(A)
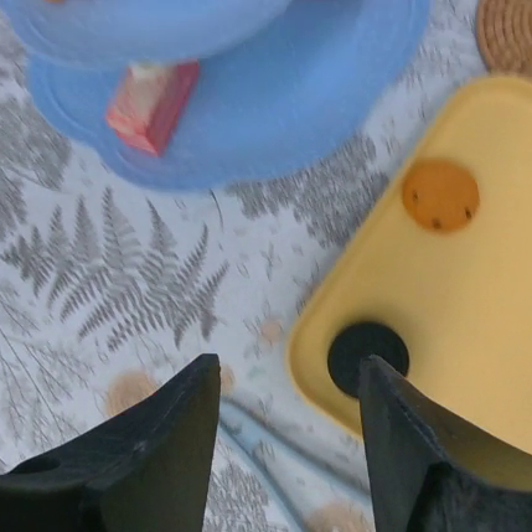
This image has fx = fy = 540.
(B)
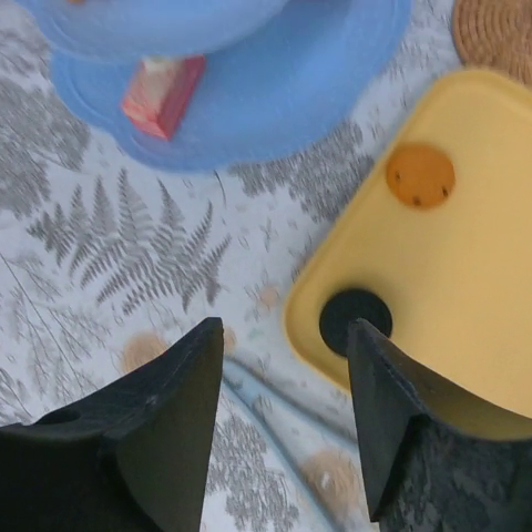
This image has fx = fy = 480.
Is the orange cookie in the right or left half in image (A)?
right

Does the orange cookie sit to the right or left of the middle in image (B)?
right

